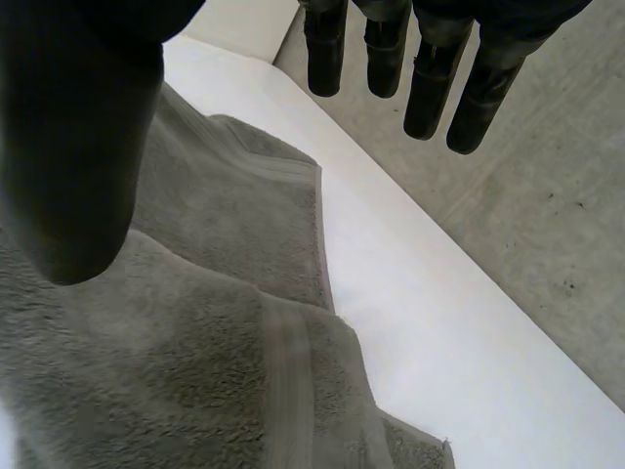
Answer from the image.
In this picture, how far from the camera is the spot at pixel (368, 270)?
44.5 centimetres
How far is the spot at pixel (374, 395) located from the spot at pixel (528, 298)?
40.9 centimetres
Please give distance of the spot at pixel (561, 86) from the spot at pixel (186, 80).
55.5 centimetres
Which one's further back, the spot at pixel (395, 265) or the spot at pixel (186, 80)?
The spot at pixel (186, 80)
So how far away from us is the spot at pixel (528, 298) in this picture?
59.3 centimetres
Could you check if the spot at pixel (434, 229) is closer to the camera than 30 centimetres? Reply YES or NO.
NO
need distance the spot at pixel (368, 270) to the spot at pixel (434, 229)
25.9 centimetres
Checking: how far is the spot at pixel (374, 395) from my camera right now?
30.5 centimetres
